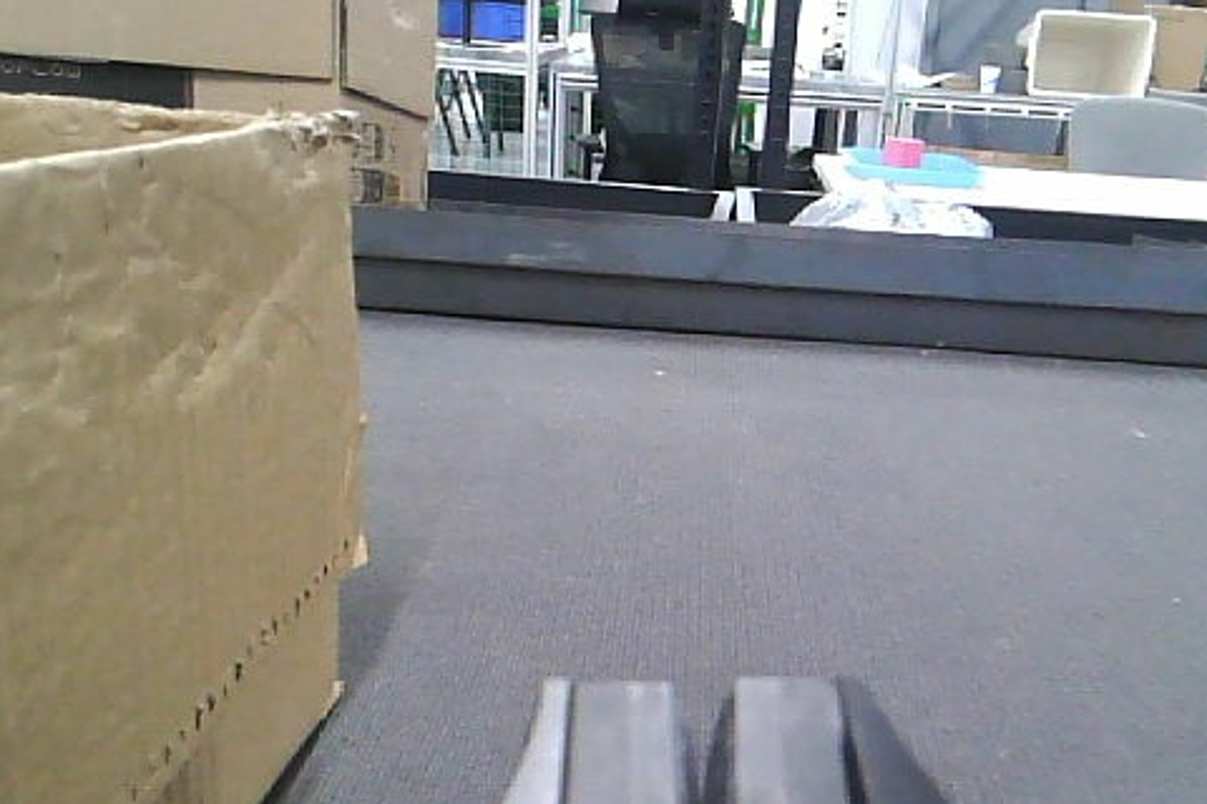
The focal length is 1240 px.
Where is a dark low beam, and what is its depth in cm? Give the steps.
Position in the image: (954, 287)
Edges: (927, 344), (934, 239)
Size in the image = sqrt((934 - 927)^2 + (344 - 239)^2) = 105 px
True size: about 8.3 cm
Distance = focal length * true size / size in the image = 1240 * 8.3 / 105 = 98.0 cm
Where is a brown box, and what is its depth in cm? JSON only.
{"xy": [111, 526], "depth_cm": 26.0}
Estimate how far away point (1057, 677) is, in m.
0.484
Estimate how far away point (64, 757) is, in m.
0.248
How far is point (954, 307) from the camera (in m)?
0.975
